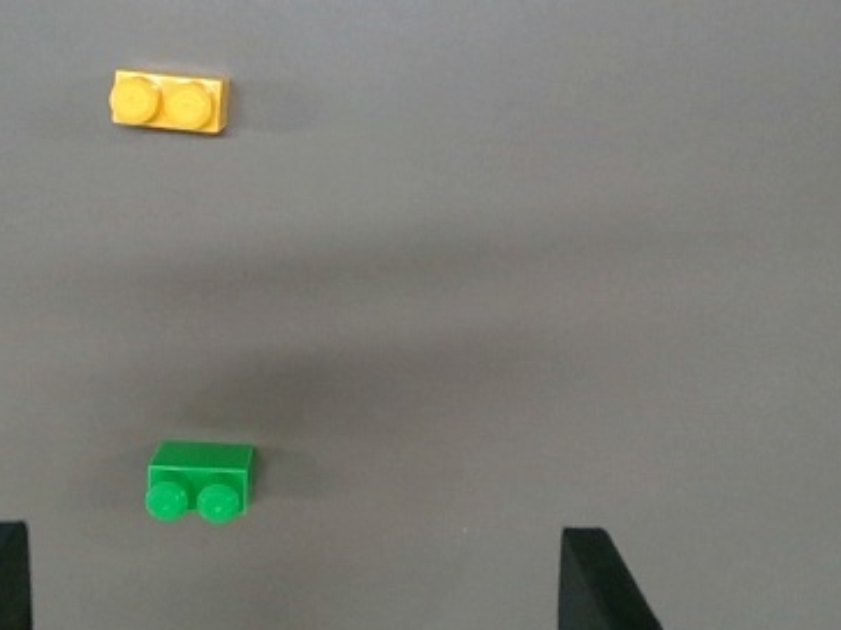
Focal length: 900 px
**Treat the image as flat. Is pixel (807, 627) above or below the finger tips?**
Pixel (807, 627) appears below the finger tips in the image.

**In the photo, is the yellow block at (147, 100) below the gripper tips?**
No.

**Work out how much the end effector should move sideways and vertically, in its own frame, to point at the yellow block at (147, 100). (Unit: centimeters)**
To line the gripper up with the yellow block at (147, 100) in its own frame, it should move 11.2 centimeters to the left and 9.1 centimeters up.

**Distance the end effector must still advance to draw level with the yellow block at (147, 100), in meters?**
0.367 meters.

